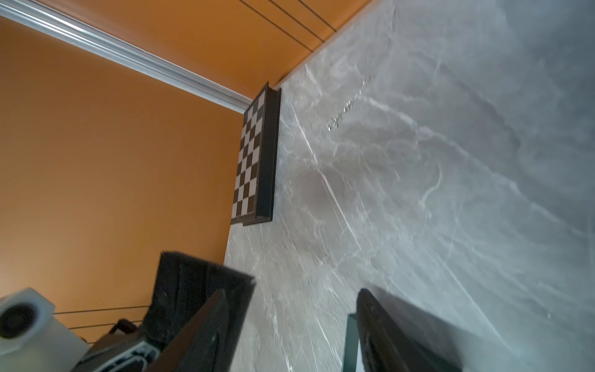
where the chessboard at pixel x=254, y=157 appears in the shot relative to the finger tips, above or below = above
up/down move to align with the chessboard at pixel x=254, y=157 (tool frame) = down: 8.1 centimeters
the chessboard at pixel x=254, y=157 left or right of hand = left
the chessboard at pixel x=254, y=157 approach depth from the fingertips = 39.3 centimeters
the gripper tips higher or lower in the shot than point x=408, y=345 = higher
